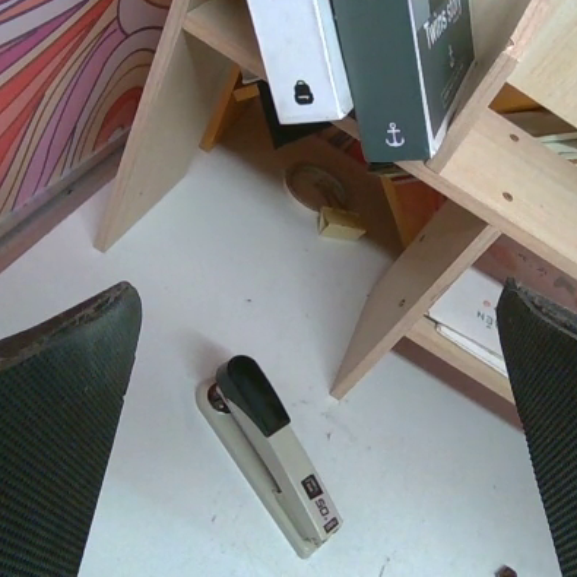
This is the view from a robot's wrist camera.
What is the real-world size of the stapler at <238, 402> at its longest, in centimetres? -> 14.3 cm.
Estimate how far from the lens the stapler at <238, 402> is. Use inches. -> The depth is 16.8 in.
